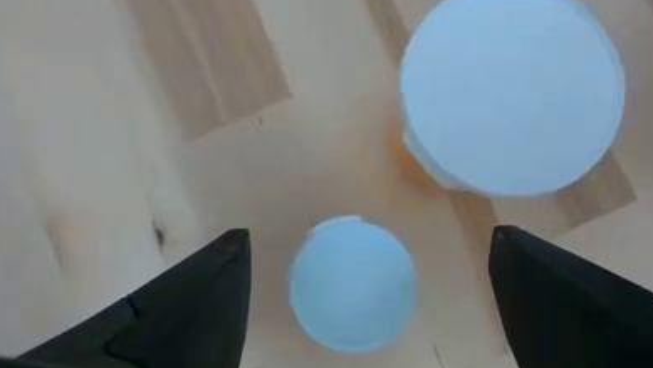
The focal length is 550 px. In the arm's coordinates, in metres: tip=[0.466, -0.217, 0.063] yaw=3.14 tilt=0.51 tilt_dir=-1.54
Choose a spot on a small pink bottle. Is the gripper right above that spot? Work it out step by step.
Small pink bottle: at (353, 286)
Where the gripper would land: (370, 252)
Offset right in the picture ≈ -0.003 m
Offset up in the picture ≈ -0.007 m
Picture right, in the arm's axes = (cos(yaw), sin(yaw)) = (cos(3.14), sin(3.14)) = (-1.000, 0.002)
Picture up, in the arm's axes = (-sin(yaw), cos(yaw)) = (-0.002, -1.000)
Move = offset right × picture right + offset up × picture up = -0.003 × (-1.000, 0.002) + (-0.007) × (-0.002, -1.000) = (0.003, 0.007) m
New position = tip + move = (0.466, -0.217) + (0.003, 0.007) = (0.469, -0.210) m
Distance to move = √(0.003² + 0.007²) = 0.008 m
Lined up (within 0.02 m)? 0.008 < 0.02, so yes
